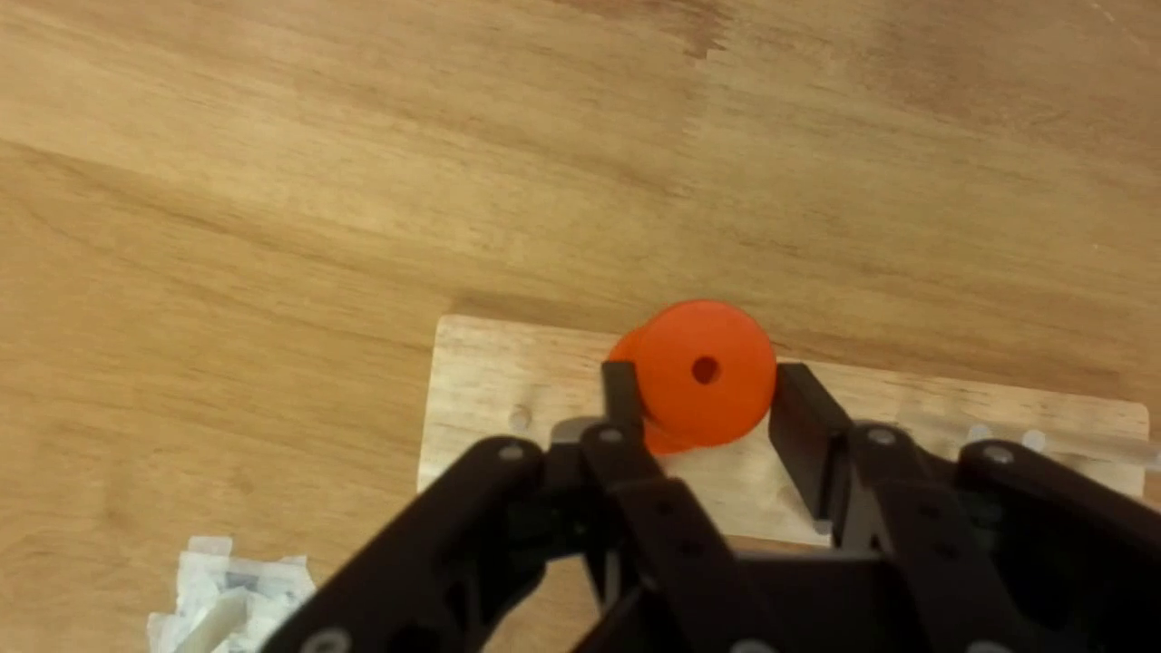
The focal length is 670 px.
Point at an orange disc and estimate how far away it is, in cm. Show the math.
Location: (699, 352)
Opposite edges: (671, 307), (729, 442)
Span in the image = sqrt((729 - 671)^2 + (442 - 307)^2) = 147 px
Physical span ≈ 3.5 cm
Depth = focal length * physical span / span in the image = 670 * 3.5 / 147 = 16.0 cm
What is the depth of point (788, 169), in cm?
20.9
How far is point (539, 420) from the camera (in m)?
0.199
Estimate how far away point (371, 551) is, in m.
0.094
